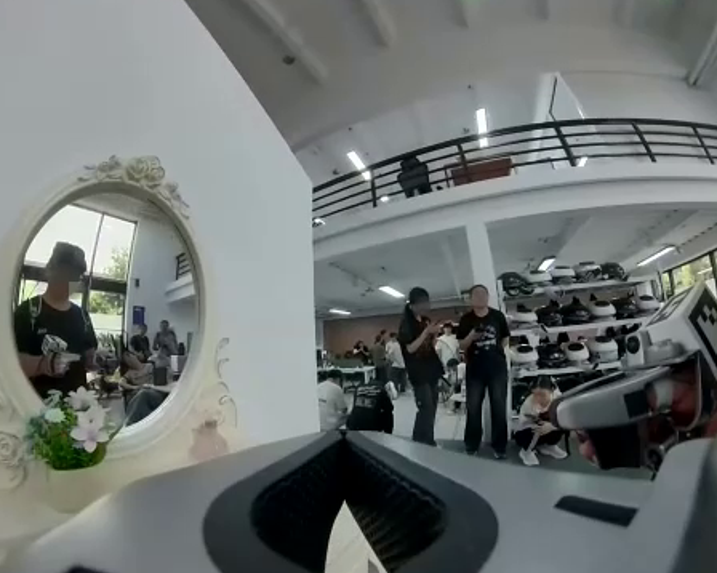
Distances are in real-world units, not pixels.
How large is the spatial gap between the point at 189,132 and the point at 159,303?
0.545m

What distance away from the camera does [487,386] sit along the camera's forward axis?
6.754 feet

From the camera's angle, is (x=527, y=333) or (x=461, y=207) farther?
(x=461, y=207)

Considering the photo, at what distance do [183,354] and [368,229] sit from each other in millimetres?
2944

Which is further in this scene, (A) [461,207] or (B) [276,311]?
(A) [461,207]

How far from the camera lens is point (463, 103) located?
3.751 m

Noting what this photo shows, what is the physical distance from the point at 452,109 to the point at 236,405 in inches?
211.28

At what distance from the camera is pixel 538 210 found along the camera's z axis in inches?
95.42

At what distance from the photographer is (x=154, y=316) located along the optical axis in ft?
1.652

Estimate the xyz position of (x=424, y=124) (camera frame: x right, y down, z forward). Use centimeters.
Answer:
(127.7, -314.8, 419.1)

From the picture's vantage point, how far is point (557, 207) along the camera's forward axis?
2338mm

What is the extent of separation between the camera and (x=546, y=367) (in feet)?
7.071

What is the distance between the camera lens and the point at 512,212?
2.536m

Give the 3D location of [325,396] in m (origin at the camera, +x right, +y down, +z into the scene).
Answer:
(-0.394, 1.321, 2.705)

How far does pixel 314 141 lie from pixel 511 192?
12.171ft

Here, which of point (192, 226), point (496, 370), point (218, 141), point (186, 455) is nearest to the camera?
point (186, 455)

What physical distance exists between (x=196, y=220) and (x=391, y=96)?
4.524 metres

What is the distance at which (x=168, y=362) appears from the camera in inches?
19.88

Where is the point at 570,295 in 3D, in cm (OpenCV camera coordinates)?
(261.6, 4.9, 245.0)

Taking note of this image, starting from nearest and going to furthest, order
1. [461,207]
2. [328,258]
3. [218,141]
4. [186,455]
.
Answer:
[186,455] → [218,141] → [461,207] → [328,258]

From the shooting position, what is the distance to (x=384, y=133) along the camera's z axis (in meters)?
4.384

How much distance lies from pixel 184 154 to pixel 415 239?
2.844 metres

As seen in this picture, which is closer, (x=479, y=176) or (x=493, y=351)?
(x=493, y=351)
